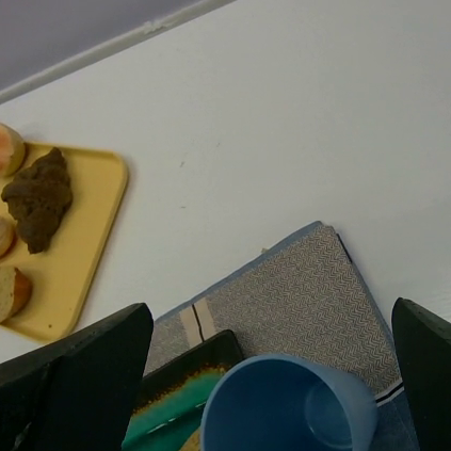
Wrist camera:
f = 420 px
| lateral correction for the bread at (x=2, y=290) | Left |
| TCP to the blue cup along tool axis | 22 mm |
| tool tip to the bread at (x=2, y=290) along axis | 181 mm |
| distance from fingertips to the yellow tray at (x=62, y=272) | 395 mm |
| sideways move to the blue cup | 8 mm to the right |
